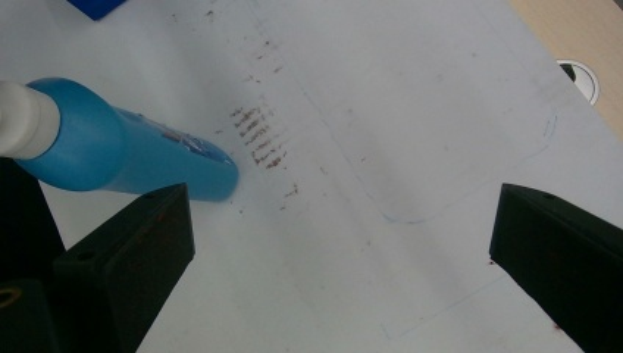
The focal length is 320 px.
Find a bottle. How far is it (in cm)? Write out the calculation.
Position in the image: (90, 146)
Edges: (92, 189), (127, 113)
Span in pixels = √((127 − 92)² + (189 − 113)²) = 84 px
Physical span ≈ 4.3 cm
Distance = focal length × physical span / span in pixels = 320 × 4.3 / 84 = 16.4 cm
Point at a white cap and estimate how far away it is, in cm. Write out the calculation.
Position in the image: (28, 109)
Edges: (30, 88), (30, 158)
Span in pixels = 158 − 88 = 70 px
Physical span ≈ 2.9 cm
Distance = focal length × physical span / span in pixels = 320 × 2.9 / 70 = 13.3 cm
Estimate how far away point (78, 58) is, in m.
0.362
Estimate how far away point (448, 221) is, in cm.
28.0
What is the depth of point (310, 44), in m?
0.319
